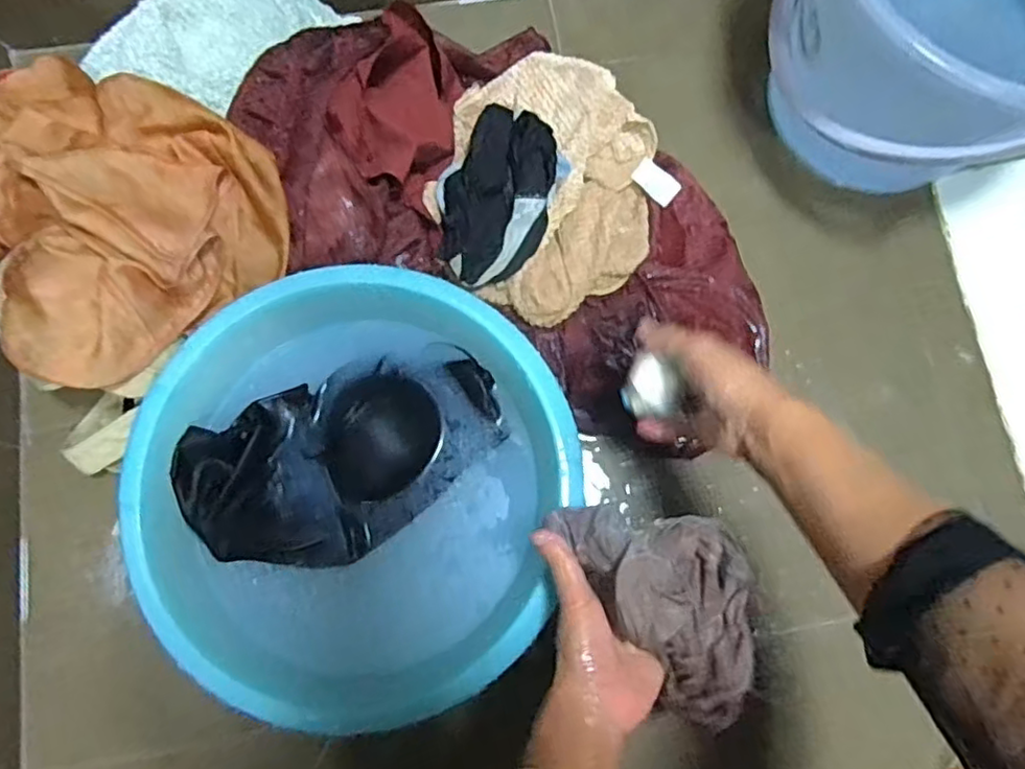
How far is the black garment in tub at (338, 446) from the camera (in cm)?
54.9
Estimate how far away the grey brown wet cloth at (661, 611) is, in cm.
44.3
